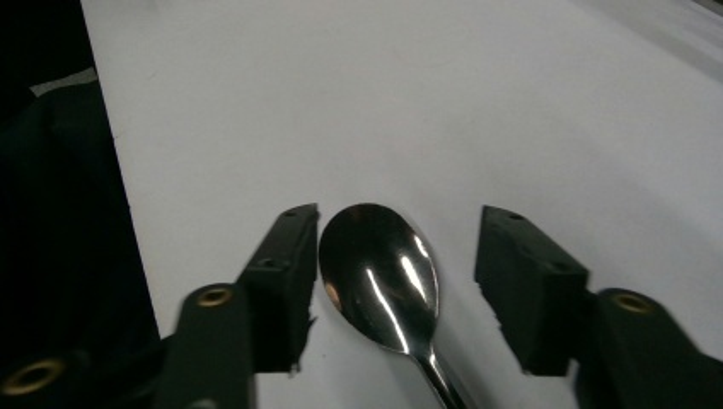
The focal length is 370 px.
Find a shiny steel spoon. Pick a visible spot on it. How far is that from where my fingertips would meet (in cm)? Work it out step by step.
Where the fingertips would meet: at (390, 226), depth ≈ 11.2 cm
Shiny steel spoon: at (381, 273), depth ≈ 10.8 cm
Forward = object depth - fingertip depth = 10.8 - 11.2 = -0.4 cm
Right of the fingertips ≈ -0.3 cm
Down from the fingertips ≈ 1.4 cm
Straight-line distance = sqrt(forward^2 + right^2 + down^2) = sqrt((-0.4)^2 + (-0.3)^2 + 1.4^2) = 1.5 cm
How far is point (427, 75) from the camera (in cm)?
17.5
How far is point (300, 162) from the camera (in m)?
0.17
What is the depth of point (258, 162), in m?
0.17
